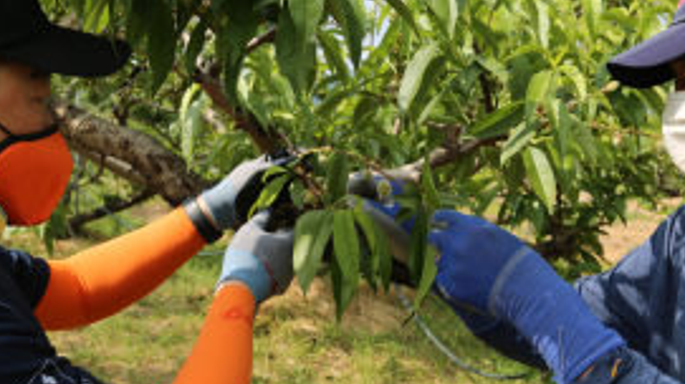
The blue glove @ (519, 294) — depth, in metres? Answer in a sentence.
The blue glove @ (519, 294) is at a depth of 0.889 metres.
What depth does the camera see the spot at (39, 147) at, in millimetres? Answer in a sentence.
In this image, the depth of the spot at (39, 147) is roughly 815 millimetres.
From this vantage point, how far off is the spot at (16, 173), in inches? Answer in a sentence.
The spot at (16, 173) lies at roughly 31.7 inches from the camera.
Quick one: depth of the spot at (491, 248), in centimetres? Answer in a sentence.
From the viewpoint of this photo, the spot at (491, 248) is 93.5 centimetres away.
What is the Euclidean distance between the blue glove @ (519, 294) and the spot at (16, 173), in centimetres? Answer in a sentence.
The estimated distance from the spot at (16, 173) to the blue glove @ (519, 294) is 48.7 centimetres.
